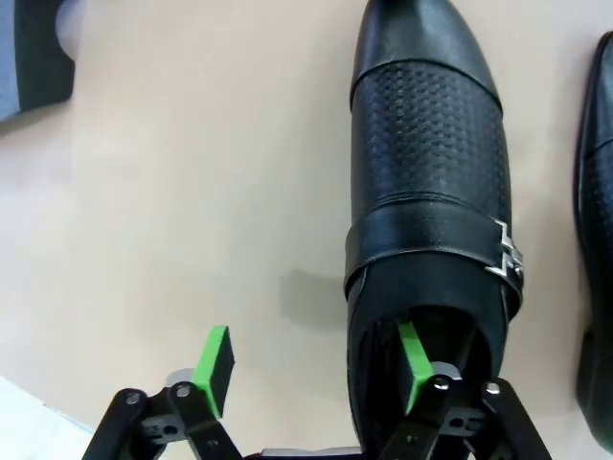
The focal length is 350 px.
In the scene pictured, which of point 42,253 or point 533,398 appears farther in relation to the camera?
point 42,253

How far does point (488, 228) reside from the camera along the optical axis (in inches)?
4.83

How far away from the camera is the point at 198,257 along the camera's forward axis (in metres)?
0.24

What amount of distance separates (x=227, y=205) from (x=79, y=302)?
195mm

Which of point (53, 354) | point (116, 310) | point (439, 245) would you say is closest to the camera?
point (439, 245)

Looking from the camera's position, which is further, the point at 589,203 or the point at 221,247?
the point at 221,247

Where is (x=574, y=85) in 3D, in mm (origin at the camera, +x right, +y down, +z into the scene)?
(169, -95, 159)

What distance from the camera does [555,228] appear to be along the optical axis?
0.18 metres

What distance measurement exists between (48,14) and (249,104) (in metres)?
0.22

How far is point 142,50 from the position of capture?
0.23 m

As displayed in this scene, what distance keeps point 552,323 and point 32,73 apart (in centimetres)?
44.0

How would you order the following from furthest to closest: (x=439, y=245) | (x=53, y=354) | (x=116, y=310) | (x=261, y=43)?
(x=53, y=354) > (x=116, y=310) > (x=261, y=43) > (x=439, y=245)

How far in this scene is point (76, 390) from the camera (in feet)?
1.03

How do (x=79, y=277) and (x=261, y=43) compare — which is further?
(x=79, y=277)

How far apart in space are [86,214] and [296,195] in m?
0.19

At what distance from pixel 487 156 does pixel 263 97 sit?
140mm

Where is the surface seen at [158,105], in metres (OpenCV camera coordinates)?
(-0.110, -0.095, 0.229)

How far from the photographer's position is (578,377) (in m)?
0.18

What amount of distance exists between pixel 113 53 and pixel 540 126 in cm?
32.2

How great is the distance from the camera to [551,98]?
0.544ft

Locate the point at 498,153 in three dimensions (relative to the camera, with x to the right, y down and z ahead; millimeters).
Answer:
(89, -38, 144)

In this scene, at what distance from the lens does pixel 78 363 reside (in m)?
0.30

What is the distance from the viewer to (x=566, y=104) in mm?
164
